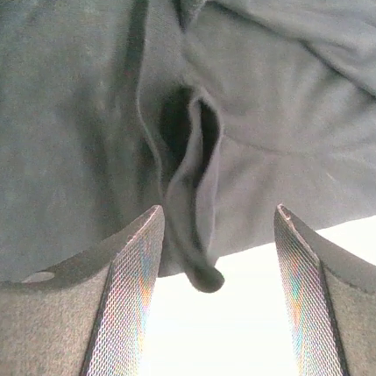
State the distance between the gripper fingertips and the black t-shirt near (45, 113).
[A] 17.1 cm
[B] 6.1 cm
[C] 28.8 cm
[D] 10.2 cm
D
